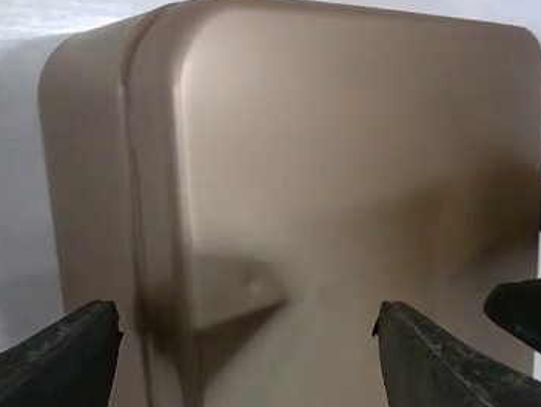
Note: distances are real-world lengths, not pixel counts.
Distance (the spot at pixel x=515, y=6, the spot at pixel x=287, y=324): 271 millimetres
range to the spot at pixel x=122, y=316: 158 millimetres
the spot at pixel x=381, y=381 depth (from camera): 186 millimetres
